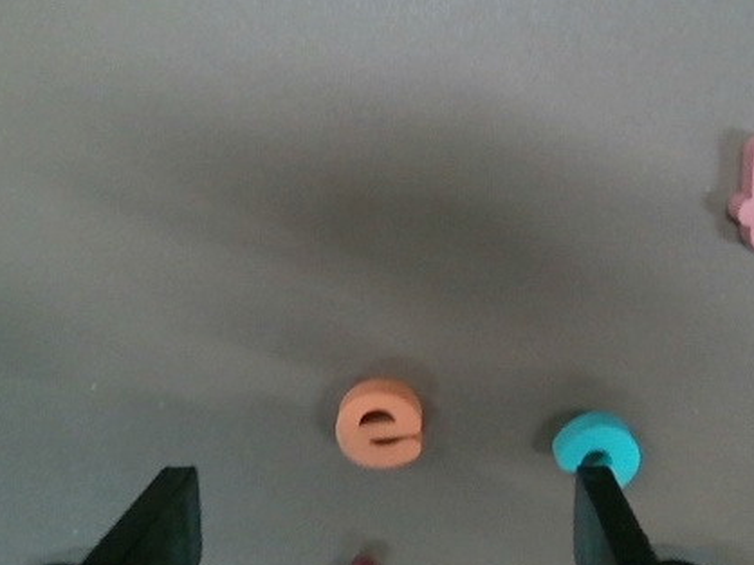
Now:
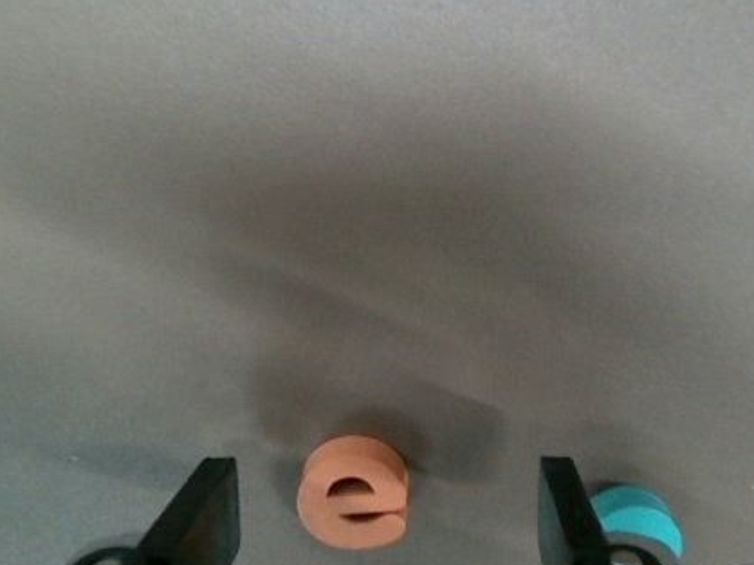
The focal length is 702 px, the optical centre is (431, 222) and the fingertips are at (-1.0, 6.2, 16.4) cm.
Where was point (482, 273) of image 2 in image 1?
[474, 250]
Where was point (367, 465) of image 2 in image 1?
[390, 400]
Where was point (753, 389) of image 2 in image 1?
[690, 332]
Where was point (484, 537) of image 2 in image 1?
[485, 457]
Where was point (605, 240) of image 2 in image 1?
[567, 220]
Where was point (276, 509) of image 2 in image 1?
[318, 438]
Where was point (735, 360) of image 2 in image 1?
[673, 309]
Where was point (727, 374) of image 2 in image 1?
[668, 321]
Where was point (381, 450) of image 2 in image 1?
[401, 388]
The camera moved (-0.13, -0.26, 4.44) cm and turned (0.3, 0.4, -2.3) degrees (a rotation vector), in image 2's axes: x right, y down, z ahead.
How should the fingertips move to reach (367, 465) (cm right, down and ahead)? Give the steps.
Match in image 1: (390, 400)
Lens distortion: small
Without the rotation = (390, 400) rotated by (-0.3, -0.4, 2.3) degrees = (378, 402)
Shift in y = 402 - 465 = -63 px
Pixels from centre = 402 - 222 = 180 px
Depth = (focal length · move down - pixels from centre · move ahead) / shift = (702 · (-0.26) - 180 · 4.44) / (-63) = (-182.52 - 799.2) / (-63) = -981.72 / (-63) = 15.6 cm
Right of the camera = (x - centre x) · depth / focal length = (367 - 431) · 15.6 / 702 = -1.4 cm
Down from the camera = (y - centre y) · depth / focal length = (465 - 222) · 15.6 / 702 = 5.4 cm
From the fingertips = (right, down, depth) - fingertips = (-1.4, 5.4, 15.6) - (-1.0, 6.2, 16.4) = (-0.4, -0.8, -0.8) cm
If I closed now, would that point be between the fingertips? yes
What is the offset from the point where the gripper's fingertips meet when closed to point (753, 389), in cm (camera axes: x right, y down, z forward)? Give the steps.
Match in image 1: (690, 332)
Lens distortion: small
Without the rotation = (690, 332) rotated by (-0.3, -0.4, 2.3) degrees = (680, 346)
Shift in x = 680 - 753 = -73 px
Pixels from centre = 680 - 431 = 249 px
Depth = (focal length · move right - pixels from centre · move ahead) / shift = (702 · (-0.13) - 249 · 4.44) / (-73) = (-91.26 - 1105.56) / (-73) = -1196.82 / (-73) = 16.4 cm
Right of the camera = (x - centre x) · depth / focal length = (753 - 431) · 16.4 / 702 = 7.5 cm
Down from the camera = (y - centre y) · depth / focal length = (389 - 222) · 16.4 / 702 = 3.9 cm
From the fingertips = (right, down, depth) - fingertips = (7.5, 3.9, 16.4) - (-1.0, 6.2, 16.4) = (8.5, -2.3, 0.0) cm
If I closed now, would that point be between the fingertips? no
